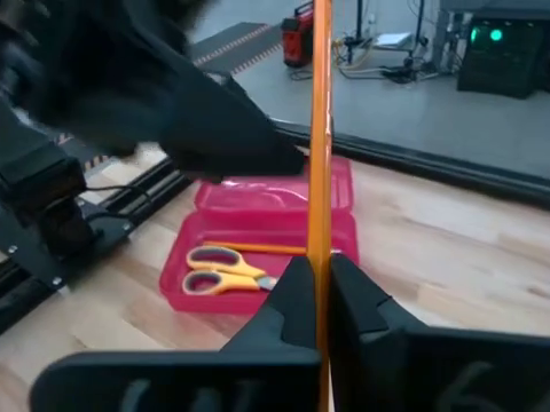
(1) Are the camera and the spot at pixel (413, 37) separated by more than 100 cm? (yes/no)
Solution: yes
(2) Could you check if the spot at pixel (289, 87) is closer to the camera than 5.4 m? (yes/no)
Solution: yes
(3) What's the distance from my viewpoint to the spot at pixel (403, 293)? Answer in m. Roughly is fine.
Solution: 0.41 m
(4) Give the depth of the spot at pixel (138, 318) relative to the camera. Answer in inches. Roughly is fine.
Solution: 16 in
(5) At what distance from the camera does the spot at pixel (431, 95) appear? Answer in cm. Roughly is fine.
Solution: 290 cm
